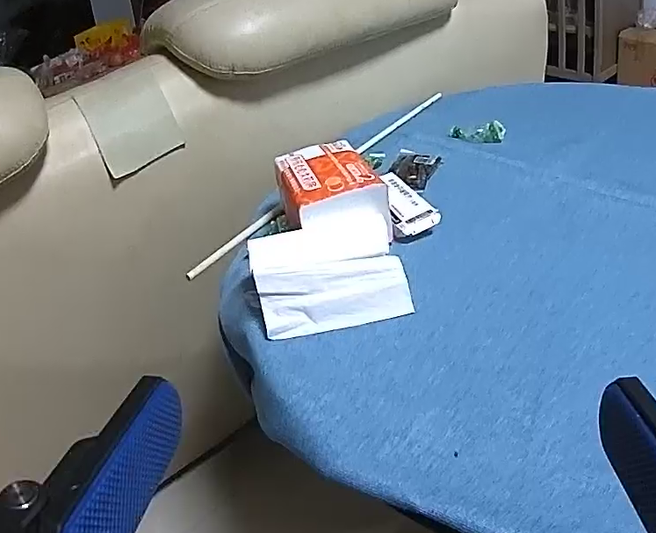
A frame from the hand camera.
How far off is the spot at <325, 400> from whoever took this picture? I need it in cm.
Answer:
38.2
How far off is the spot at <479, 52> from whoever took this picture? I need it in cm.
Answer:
91.7
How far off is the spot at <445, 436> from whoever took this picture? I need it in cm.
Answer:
33.8
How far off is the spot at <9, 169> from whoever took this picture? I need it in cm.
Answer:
47.4
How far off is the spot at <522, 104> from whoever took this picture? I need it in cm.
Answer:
78.3
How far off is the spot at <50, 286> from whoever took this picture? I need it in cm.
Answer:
57.2
